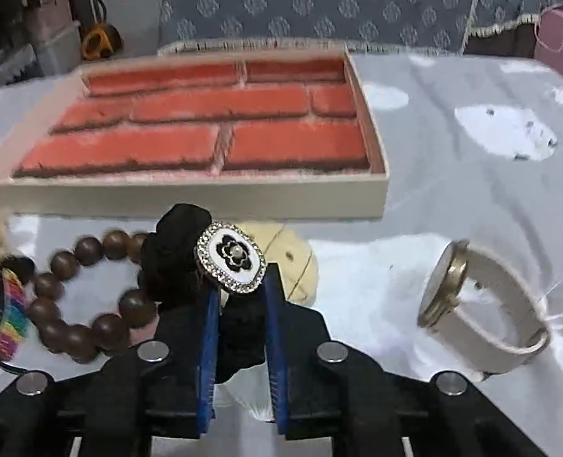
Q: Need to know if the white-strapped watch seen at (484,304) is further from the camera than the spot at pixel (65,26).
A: no
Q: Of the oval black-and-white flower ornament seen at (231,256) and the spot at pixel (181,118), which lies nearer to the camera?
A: the oval black-and-white flower ornament seen at (231,256)
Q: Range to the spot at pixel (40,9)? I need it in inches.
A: around 80.8 in
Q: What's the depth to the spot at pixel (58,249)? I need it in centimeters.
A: around 24.6 cm
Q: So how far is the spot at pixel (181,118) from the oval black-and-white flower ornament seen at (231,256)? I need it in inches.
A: around 11.6 in
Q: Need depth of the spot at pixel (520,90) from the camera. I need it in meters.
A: around 0.379 m
